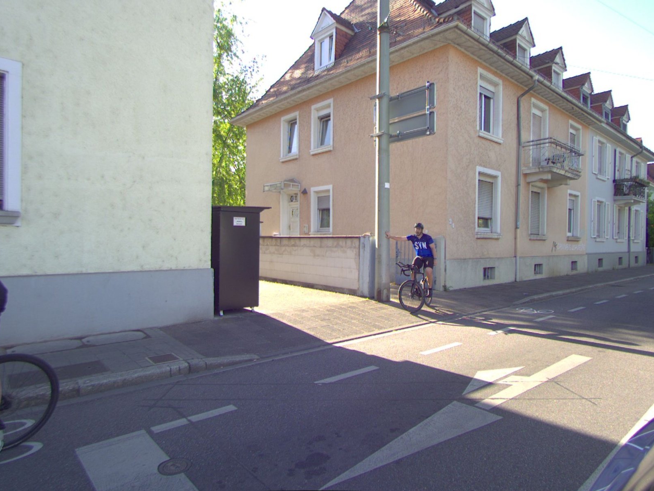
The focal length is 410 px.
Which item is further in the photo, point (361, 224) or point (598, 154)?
point (598, 154)

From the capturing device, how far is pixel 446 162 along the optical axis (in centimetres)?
1226

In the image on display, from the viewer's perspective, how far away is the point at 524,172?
15.7 metres

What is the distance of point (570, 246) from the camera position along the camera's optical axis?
19.1m

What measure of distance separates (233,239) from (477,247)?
8932 millimetres

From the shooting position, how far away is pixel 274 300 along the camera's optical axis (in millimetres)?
8992

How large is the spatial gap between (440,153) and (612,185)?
16.7 meters

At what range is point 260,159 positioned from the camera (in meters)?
19.8

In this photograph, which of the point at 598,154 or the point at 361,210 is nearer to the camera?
the point at 361,210

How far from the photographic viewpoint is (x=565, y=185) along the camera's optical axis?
18.5 meters

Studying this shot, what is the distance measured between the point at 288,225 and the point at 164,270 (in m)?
12.1

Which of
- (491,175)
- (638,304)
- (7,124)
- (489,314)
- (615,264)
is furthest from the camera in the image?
(615,264)

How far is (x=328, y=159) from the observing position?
16.1m

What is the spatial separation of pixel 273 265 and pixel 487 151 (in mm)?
7983

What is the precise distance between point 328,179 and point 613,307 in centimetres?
998

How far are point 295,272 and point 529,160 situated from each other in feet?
33.9

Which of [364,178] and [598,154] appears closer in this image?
[364,178]

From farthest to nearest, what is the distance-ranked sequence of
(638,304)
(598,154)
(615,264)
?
(615,264) > (598,154) > (638,304)

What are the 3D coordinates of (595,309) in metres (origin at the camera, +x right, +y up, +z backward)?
(6.19, -1.43, -9.62)

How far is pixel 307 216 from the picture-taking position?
17.2 m

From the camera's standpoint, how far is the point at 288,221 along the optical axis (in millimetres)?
18602

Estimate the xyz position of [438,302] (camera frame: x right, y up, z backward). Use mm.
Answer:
(2726, -1328, -10039)

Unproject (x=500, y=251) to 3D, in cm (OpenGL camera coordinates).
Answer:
(610, -18, -1454)
